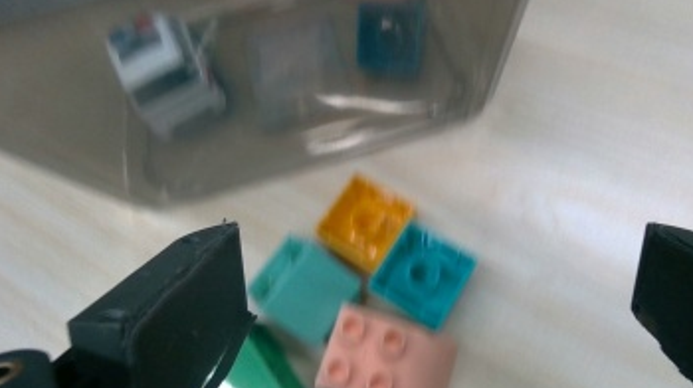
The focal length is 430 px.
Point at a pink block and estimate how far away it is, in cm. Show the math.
Pixel: (389, 361)
Edges: (330, 345), (445, 386)
Size in the image = √((445 − 330)² + (386 − 345)²) = 122 px
Real size ≈ 4.7 cm
Depth = focal length × real size / size in the image = 430 × 4.7 / 122 = 16.6 cm
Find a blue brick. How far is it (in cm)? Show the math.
Pixel: (420, 278)
Edges: (390, 253), (458, 298)
Size in the image = √((458 − 390)² + (298 − 253)²) = 82 px
Real size ≈ 3.2 cm
Depth = focal length × real size / size in the image = 430 × 3.2 / 82 = 16.8 cm
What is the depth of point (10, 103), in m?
0.120
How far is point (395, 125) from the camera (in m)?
0.218
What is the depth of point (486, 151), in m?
0.211
